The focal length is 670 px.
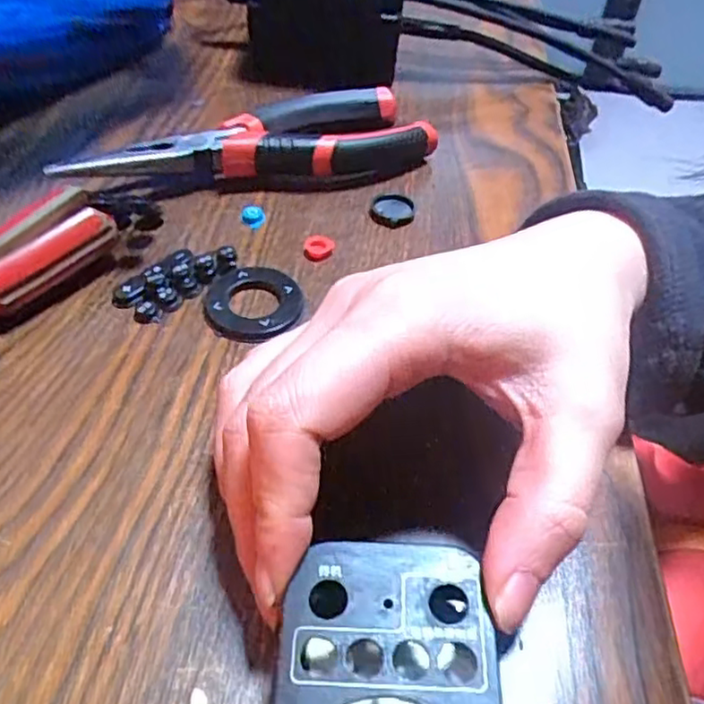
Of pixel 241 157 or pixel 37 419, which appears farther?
pixel 241 157

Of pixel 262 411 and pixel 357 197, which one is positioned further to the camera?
pixel 357 197

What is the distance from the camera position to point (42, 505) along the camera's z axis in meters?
0.178

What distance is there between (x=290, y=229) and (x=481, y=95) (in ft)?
0.499

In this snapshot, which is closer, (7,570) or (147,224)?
(7,570)

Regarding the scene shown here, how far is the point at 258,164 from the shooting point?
272 mm

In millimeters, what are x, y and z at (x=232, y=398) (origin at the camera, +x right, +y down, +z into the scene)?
(-30, 12, 168)

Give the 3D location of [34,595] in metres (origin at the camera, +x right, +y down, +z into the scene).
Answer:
(-0.077, 0.059, 0.162)

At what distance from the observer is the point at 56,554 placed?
0.556 ft

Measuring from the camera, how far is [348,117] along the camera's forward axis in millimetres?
305

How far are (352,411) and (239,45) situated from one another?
29.3 cm

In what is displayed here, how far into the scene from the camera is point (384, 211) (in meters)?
0.272

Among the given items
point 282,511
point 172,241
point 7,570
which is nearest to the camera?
point 282,511

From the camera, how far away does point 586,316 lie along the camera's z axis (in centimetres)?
17.4

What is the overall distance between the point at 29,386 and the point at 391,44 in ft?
0.804

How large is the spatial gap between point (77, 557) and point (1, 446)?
43 millimetres

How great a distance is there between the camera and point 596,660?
161mm

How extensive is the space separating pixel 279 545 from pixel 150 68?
0.270 metres

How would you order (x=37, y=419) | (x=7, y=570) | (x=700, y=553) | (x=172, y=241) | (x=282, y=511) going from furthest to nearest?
(x=700, y=553) > (x=172, y=241) > (x=37, y=419) > (x=7, y=570) > (x=282, y=511)

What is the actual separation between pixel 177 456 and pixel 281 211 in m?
0.119

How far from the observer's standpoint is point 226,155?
0.269 m

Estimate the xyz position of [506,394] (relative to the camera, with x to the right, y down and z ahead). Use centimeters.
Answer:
(3.6, 1.0, 15.6)

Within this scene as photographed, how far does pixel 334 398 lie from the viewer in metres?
0.138
